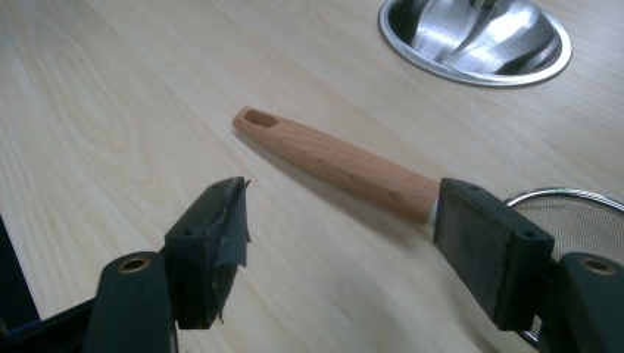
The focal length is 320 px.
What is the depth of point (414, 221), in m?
0.159
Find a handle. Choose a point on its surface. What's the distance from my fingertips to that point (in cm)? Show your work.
Where the fingertips would meet: at (336, 195), depth ≈ 11.2 cm
Handle: at (339, 161), depth ≈ 15.6 cm
Ahead = object depth - fingertip depth = 15.6 - 11.2 = 4.4 cm
Right of the fingertips ≈ 0.5 cm
Down from the fingertips ≈ -1.4 cm
Total distance = √(ahead² + right² + down²) = √(4.4² + 0.5² + (-1.4)²) = 4.6 cm
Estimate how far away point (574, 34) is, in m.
0.255
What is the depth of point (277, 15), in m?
0.267
